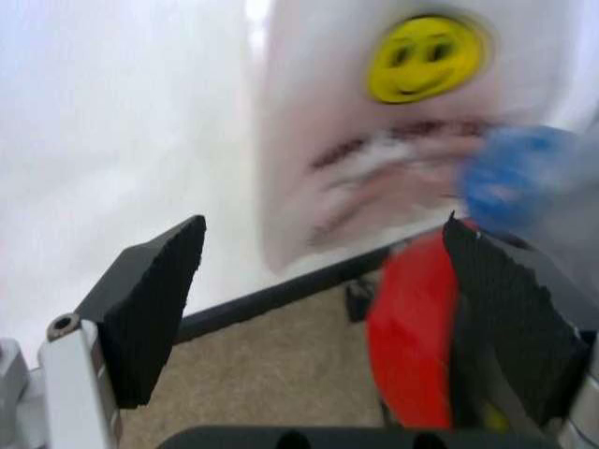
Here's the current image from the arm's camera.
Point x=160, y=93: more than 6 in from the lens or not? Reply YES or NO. YES
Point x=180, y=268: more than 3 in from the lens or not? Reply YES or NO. YES
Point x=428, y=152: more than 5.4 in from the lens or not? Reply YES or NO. YES
